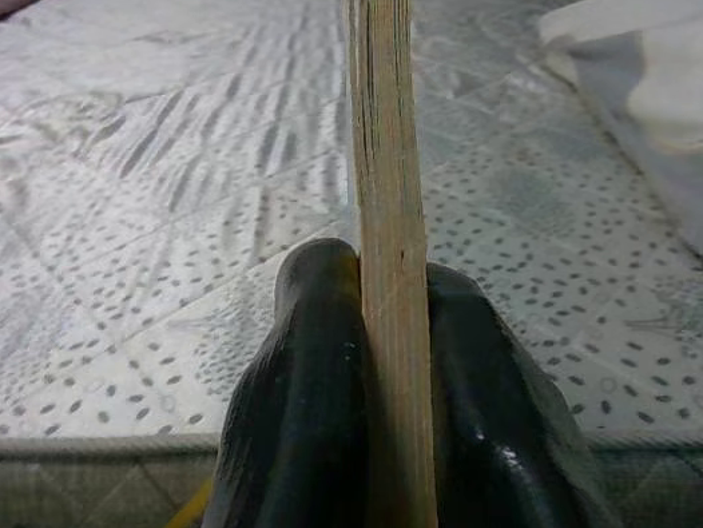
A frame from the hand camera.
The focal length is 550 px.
Give me the depth of the spot at (47, 111). (Unit: centimetres)
Roughly 68.3 centimetres
Could you estimate how far the spot at (456, 297) is from the camera? (Unit: centimetres)
Roughly 7.8 centimetres
Find the real distance, not the image one, between the spot at (47, 111) and the spot at (104, 444). (Unit: centimetres)
Roughly 54.4 centimetres
Let me know the depth of the spot at (547, 353). (Unit: centimetres)
Roughly 34.2 centimetres
What's the distance between the spot at (662, 515) and the spot at (456, 297)? (Unit: centimetres)
Roughly 29.8 centimetres
I'd like to know the distance between the spot at (6, 161) and the spot at (547, 353). (Unit: centimetres)
Roughly 57.6 centimetres
In this picture, how far from the camera is the spot at (104, 444)? (Unit: centimetres)
Roughly 30.4 centimetres
